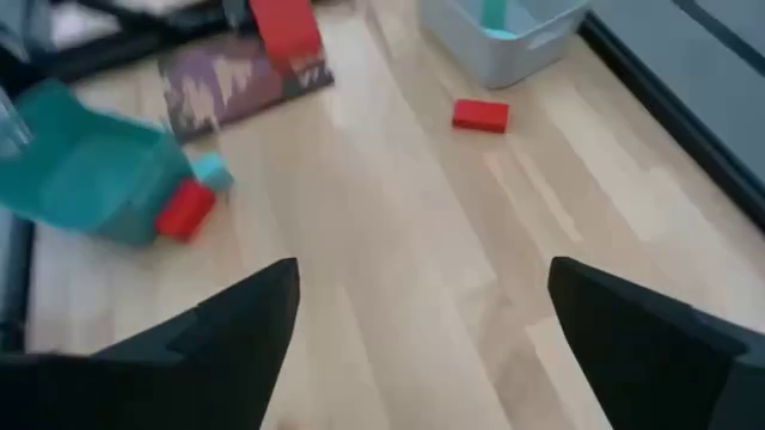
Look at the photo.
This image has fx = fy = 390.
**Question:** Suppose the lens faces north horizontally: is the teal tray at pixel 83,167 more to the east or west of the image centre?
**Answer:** west

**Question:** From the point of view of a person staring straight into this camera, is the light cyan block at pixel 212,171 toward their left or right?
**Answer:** right

